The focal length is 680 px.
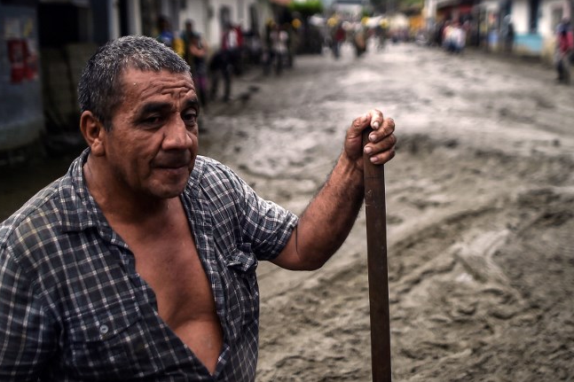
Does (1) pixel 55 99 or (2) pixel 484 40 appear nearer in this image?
(1) pixel 55 99

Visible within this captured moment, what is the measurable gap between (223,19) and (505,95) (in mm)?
10645

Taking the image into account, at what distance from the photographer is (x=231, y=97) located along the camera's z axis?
14.3 m

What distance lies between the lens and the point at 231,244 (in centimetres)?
187

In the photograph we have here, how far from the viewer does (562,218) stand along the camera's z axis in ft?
18.4

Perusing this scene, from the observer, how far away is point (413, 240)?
5232mm

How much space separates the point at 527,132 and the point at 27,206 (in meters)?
8.66

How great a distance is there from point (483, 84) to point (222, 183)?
14.9 metres

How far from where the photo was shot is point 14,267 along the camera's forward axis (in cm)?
149

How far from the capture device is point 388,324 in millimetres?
1952

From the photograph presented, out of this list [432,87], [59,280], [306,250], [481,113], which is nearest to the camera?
[59,280]

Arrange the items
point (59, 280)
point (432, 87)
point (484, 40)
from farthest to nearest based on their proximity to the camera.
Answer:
1. point (484, 40)
2. point (432, 87)
3. point (59, 280)

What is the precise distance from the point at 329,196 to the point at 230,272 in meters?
0.39

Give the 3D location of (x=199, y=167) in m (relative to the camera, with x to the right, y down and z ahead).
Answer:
(-0.25, -0.06, 1.92)

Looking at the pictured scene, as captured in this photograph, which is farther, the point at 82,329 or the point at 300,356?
the point at 300,356

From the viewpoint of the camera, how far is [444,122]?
33.6 feet

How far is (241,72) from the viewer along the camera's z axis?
65.3ft

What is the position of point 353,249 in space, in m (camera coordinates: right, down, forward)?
(0.50, 0.44, 5.09)

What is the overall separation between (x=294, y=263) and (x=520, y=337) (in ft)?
6.96

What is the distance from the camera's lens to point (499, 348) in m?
3.58

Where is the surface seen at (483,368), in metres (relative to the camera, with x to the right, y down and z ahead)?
(0.98, 0.89, 3.40)

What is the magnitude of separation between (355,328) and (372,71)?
58.6 ft

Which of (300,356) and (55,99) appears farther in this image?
(55,99)
